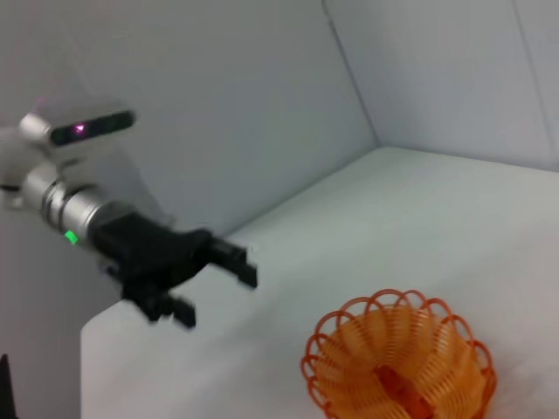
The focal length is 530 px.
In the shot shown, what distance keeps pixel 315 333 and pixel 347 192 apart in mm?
433

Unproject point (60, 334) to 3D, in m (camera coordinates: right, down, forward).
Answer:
(-0.505, 0.280, 1.201)

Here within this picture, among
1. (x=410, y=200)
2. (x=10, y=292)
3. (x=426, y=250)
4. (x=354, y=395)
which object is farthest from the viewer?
(x=10, y=292)

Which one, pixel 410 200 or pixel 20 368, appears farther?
pixel 20 368

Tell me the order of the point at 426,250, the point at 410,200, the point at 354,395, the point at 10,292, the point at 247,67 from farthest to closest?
the point at 10,292
the point at 247,67
the point at 410,200
the point at 426,250
the point at 354,395

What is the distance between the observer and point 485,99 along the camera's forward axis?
0.686m

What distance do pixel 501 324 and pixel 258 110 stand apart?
1.982 feet

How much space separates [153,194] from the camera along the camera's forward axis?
2.980ft

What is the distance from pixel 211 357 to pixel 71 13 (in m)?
0.567

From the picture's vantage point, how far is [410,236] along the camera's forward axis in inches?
25.31

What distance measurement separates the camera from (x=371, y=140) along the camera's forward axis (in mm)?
1019

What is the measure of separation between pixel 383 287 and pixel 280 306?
0.438ft

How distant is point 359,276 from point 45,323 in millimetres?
857

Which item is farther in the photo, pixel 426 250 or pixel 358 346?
pixel 426 250

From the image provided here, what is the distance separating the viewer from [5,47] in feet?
2.854

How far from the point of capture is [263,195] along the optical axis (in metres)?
0.970

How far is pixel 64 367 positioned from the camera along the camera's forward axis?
1.219 metres

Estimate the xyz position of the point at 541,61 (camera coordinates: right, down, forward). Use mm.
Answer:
(274, -160, 572)

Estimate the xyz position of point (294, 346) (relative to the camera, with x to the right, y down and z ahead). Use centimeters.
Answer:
(1.0, 14.1, 55.2)

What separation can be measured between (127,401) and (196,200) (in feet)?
1.305

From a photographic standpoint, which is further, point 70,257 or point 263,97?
point 70,257

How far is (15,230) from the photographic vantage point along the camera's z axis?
112.2cm

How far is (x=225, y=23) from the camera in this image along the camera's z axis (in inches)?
35.06
